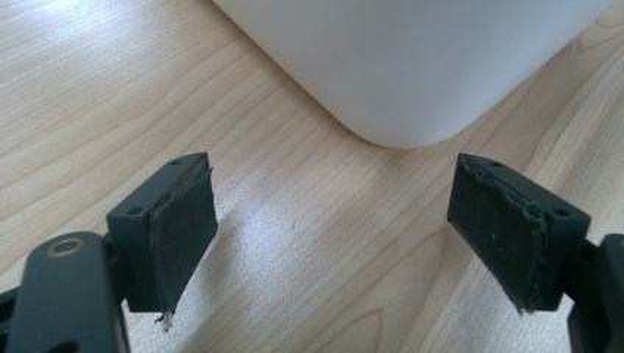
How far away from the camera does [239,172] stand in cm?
12.6

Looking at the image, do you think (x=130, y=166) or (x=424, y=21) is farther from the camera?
(x=130, y=166)

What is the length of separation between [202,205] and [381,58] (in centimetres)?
6.9

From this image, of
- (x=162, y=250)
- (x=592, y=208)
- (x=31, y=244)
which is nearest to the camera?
(x=162, y=250)

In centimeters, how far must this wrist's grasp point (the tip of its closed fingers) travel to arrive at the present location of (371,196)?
1.9

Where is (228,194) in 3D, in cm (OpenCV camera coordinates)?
(-3.2, 0.7, 12.2)

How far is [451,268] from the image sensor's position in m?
0.117

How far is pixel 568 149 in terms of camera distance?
144mm

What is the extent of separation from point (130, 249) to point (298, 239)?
0.201 feet

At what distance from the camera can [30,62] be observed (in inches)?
5.53

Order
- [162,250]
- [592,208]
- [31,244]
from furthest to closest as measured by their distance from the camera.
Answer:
[592,208] > [31,244] > [162,250]

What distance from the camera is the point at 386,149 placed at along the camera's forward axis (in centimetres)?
13.7

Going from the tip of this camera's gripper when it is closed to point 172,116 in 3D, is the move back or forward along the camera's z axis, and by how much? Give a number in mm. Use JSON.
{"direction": "forward", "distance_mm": 21}

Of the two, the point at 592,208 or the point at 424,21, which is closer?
the point at 424,21

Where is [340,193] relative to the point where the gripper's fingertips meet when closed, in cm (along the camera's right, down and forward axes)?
(0.2, -0.1, 1.3)

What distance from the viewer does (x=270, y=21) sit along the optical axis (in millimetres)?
126

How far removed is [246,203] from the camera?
0.121 metres

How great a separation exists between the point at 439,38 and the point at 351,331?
0.093 metres

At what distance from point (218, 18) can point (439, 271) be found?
155mm

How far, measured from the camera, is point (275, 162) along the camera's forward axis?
0.425 ft

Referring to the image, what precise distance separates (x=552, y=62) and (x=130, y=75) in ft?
0.689

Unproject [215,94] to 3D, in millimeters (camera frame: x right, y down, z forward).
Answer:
(-43, -36, 141)

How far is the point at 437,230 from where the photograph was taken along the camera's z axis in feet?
0.403

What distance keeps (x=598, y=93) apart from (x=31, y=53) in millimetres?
271

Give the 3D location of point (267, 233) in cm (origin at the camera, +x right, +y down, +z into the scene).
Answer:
(-1.7, 2.1, 11.7)

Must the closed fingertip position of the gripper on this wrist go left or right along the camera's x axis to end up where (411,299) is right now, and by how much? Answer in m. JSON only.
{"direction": "right", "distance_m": 0.025}

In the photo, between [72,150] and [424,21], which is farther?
[72,150]
